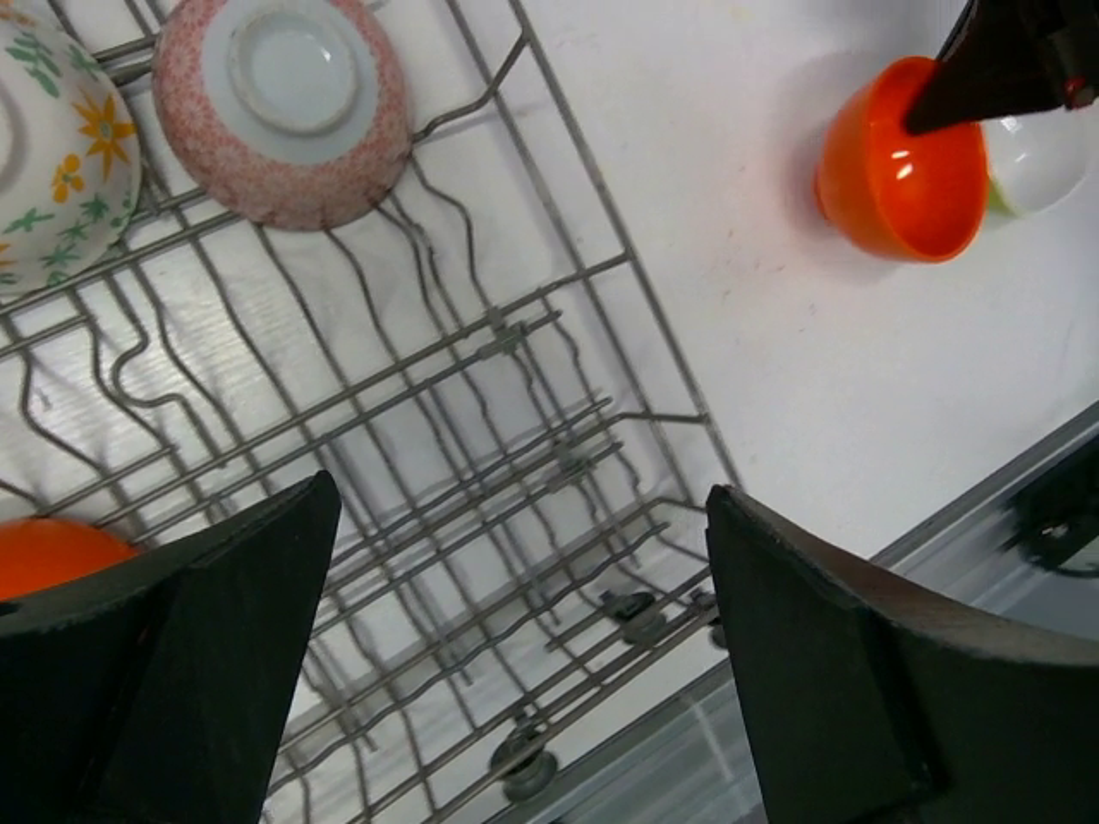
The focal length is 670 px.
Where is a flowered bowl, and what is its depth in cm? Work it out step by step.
Pixel: (71, 170)
Opposite edges: (70, 38), (70, 277)
Size in the image = 277 - 38 = 239 px
True size ≈ 9.7 cm
Distance = focal length * true size / size in the image = 670 * 9.7 / 239 = 27.2 cm
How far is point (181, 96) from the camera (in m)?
0.272
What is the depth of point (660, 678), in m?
0.418
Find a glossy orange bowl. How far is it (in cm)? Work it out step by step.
Pixel: (905, 196)
Opposite edges: (849, 102), (968, 244)
Size in the image = sqrt((968 - 849)^2 + (244 - 102)^2) = 185 px
True size ≈ 10.5 cm
Distance = focal length * true size / size in the image = 670 * 10.5 / 185 = 38.0 cm
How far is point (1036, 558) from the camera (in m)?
0.520
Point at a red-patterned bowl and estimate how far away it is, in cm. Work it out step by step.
Pixel: (280, 93)
Opposite edges: (160, 115), (407, 115)
Size in the image = 407 - 160 = 247 px
True size ≈ 10.4 cm
Distance = focal length * true size / size in the image = 670 * 10.4 / 247 = 28.2 cm
